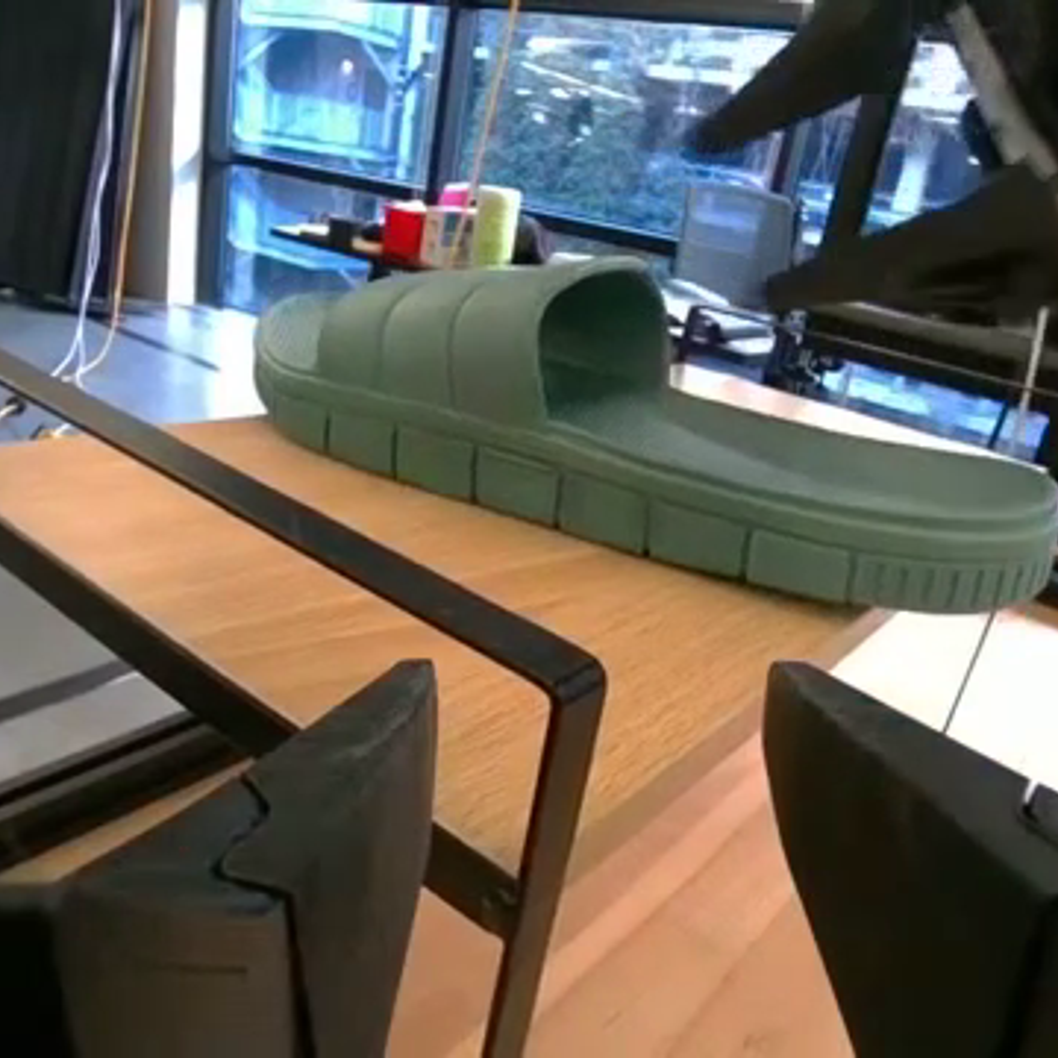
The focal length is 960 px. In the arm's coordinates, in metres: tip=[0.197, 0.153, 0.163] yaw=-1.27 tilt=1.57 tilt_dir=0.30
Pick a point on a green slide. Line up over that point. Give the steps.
Green slide: pixel (465, 380)
Going straight down, the gripper lands at: (597, 735)
Error right in the picture ≈ -0.025 m
Error up in the picture ≈ 0.133 m
Picture right, in the arm's axes = (cos(yaw), sin(yaw)) = (cos(-1.27), sin(-1.27)) = (0.296, -0.955)
Picture up, in the arm's axes = (-sin(yaw), cos(yaw)) = (0.955, 0.296)
Move = error right × picture right + error up × picture up = -0.025 × (0.296, -0.955) + 0.133 × (0.955, 0.296) = (0.120, 0.063) m
New position = tip + move = (0.197, 0.153) + (0.120, 0.063) = (0.317, 0.216) m
Length of the move = √(0.120² + 0.063²) = 0.136 m
Lined up before the move (within 0.02 m)? 0.136 ≥ 0.02, so no
